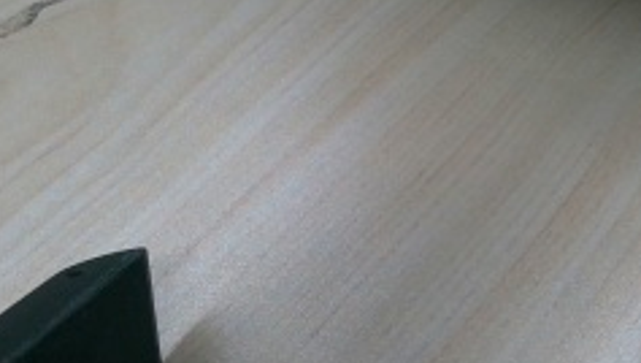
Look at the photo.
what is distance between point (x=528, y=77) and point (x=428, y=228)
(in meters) 0.043 m
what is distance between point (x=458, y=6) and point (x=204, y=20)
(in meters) 0.059 m
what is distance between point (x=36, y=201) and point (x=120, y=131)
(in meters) 0.021 m
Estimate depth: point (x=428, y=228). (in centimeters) 10.9 cm
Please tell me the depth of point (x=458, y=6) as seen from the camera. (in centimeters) 13.8 cm
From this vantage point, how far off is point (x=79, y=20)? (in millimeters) 147 mm
